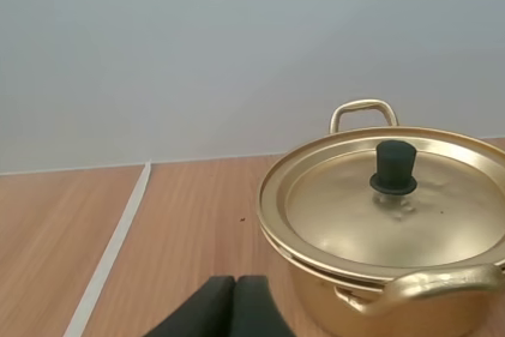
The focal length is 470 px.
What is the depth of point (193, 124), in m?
0.476
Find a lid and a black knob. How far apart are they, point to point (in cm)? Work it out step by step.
Lid: pixel (346, 208), depth ≈ 27.7 cm
Black knob: pixel (396, 156), depth ≈ 26.7 cm
Gap in the image plane ≈ 4.1 cm
Depth gap = 27.7 - 26.7 = 1.0 cm
Straight-line distance = √(gap in the image plane² + depth gap²) = √(4.1² + 1.0²) = 4.2 cm
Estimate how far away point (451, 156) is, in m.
0.319
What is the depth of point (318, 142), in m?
0.347
